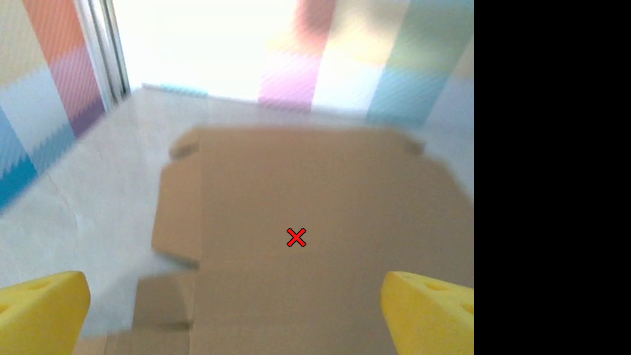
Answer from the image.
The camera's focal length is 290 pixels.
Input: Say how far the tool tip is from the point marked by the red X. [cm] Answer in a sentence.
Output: Distance from the claw tips to the point marked by the red X is estimated at 20.6 centimetres.
